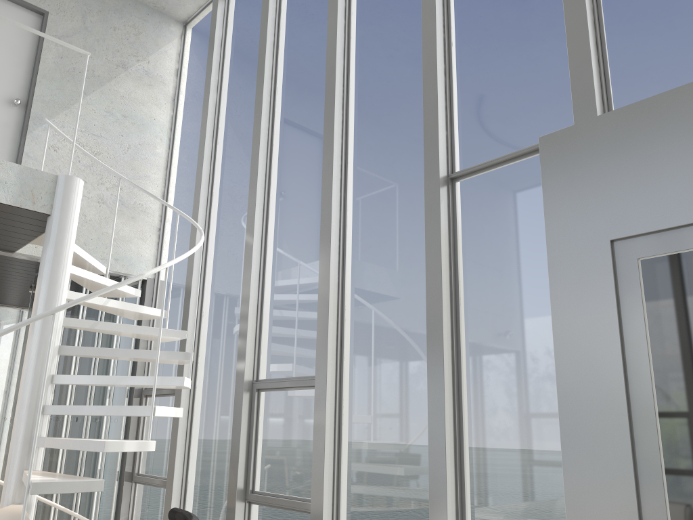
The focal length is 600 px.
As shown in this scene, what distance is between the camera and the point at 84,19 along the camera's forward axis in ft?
19.7

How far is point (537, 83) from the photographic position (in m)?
3.18

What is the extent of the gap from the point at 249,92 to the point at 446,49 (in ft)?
7.64

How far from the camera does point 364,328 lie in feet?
12.3

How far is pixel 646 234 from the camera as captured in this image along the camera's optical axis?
2.51 metres

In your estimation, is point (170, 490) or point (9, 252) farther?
point (9, 252)

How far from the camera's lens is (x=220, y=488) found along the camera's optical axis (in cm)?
454

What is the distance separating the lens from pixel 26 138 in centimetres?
542

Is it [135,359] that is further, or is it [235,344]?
[235,344]

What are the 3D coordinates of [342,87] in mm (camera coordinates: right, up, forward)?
(-32, 1250, 4355)

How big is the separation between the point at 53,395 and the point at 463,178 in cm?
404

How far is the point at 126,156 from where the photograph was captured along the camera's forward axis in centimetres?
606

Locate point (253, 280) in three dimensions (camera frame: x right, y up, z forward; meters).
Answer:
(-0.72, -0.16, 4.62)

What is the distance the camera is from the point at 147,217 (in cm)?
610

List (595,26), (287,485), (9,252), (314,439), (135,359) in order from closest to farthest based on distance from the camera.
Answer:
(595,26)
(314,439)
(287,485)
(135,359)
(9,252)

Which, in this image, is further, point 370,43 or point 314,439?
point 370,43

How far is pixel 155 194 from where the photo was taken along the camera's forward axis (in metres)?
6.21

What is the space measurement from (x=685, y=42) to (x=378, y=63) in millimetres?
2032

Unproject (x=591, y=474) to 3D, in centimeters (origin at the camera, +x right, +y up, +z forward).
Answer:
(100, -88, 246)

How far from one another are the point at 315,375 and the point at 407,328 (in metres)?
0.84

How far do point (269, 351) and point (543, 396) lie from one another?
2215 mm

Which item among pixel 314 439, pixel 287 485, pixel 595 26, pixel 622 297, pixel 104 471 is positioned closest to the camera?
pixel 622 297

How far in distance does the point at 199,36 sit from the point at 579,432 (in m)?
5.71
